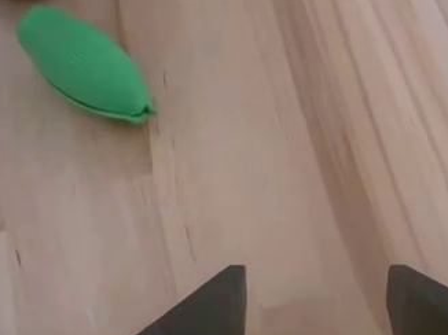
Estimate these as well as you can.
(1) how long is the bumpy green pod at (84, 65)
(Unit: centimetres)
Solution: 9.3 centimetres
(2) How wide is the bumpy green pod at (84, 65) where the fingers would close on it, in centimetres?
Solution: 4.4 centimetres
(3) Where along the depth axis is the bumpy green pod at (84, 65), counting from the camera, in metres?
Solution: 0.269 metres
